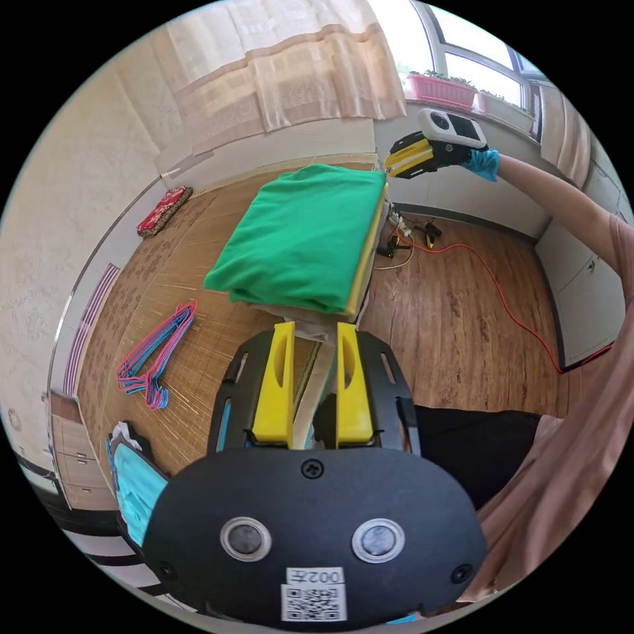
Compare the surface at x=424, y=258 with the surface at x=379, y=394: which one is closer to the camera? the surface at x=379, y=394
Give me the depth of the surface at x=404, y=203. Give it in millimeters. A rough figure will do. 1213 millimetres
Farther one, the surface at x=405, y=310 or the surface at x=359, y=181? the surface at x=405, y=310
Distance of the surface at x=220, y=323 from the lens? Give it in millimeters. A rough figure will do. 494 millimetres
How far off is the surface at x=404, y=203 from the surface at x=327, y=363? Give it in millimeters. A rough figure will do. 1465 millimetres
